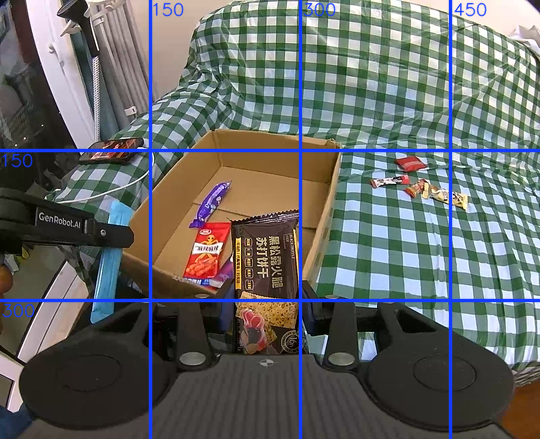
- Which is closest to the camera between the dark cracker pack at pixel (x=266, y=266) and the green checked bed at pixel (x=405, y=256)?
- the dark cracker pack
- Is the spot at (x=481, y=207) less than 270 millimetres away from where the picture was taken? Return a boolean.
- false
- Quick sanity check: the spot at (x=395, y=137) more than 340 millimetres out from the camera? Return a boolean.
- true
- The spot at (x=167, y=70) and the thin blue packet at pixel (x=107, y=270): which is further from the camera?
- the spot at (x=167, y=70)
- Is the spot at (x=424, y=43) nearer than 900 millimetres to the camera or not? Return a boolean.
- true
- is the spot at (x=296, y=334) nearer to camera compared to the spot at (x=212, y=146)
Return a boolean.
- true
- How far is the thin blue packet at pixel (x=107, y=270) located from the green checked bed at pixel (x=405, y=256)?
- about 445 millimetres
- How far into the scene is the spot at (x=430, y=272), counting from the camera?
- about 373 millimetres
